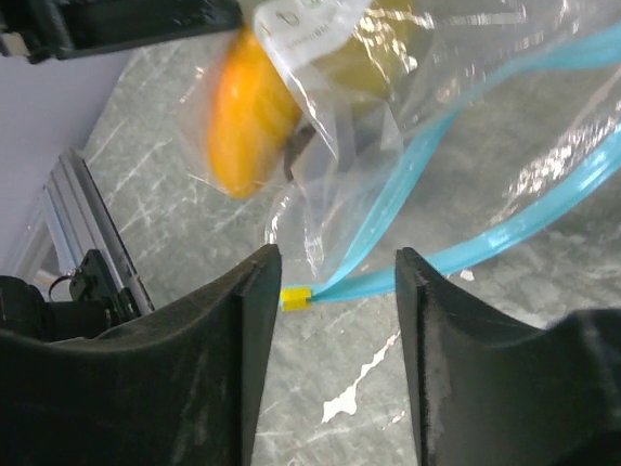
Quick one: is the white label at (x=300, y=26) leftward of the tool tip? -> Yes
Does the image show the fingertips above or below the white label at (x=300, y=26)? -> Below.
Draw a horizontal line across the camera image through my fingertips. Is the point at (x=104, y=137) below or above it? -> Above.
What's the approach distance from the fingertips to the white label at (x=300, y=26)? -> Approximately 105 mm.
